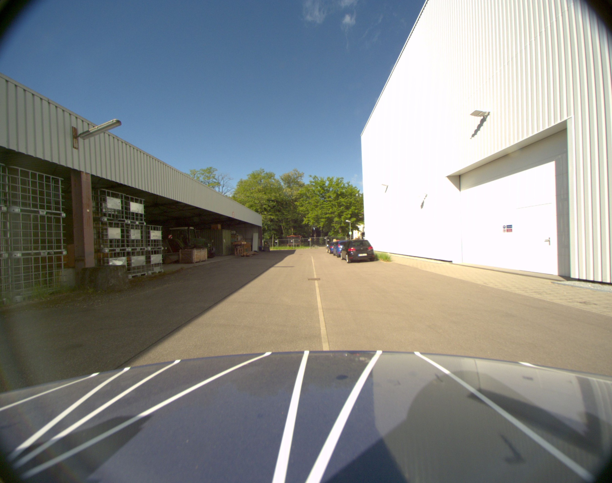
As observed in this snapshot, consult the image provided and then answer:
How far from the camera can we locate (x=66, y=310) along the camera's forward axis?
5340 millimetres

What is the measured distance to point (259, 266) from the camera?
14.0 meters

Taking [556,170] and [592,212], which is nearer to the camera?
[592,212]

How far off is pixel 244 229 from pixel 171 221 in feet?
31.8

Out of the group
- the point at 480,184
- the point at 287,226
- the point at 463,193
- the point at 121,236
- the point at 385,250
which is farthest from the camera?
the point at 287,226

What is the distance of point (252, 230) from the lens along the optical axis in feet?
110

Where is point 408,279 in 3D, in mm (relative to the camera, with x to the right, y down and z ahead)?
(3896, 1367, 8260)

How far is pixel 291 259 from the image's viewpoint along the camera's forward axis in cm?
1919

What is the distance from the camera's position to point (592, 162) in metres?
5.19

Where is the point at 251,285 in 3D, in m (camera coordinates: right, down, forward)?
(-2.08, 1.57, 8.06)

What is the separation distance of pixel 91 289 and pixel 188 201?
7.60 meters

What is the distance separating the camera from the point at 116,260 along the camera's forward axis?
8.69 meters

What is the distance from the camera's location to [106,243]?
8628 mm

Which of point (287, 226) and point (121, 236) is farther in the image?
point (287, 226)

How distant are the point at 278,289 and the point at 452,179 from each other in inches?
393

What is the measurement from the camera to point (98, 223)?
26.5 ft

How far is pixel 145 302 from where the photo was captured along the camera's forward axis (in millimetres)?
6030

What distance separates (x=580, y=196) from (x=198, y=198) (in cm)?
1684

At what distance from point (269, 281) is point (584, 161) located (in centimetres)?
987

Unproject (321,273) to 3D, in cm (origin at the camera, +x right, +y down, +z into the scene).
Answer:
(77, 156, 1126)

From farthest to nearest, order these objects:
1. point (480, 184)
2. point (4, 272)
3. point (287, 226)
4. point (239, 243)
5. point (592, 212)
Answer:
1. point (287, 226)
2. point (239, 243)
3. point (480, 184)
4. point (4, 272)
5. point (592, 212)

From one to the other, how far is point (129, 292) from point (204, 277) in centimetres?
298

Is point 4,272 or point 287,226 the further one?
point 287,226
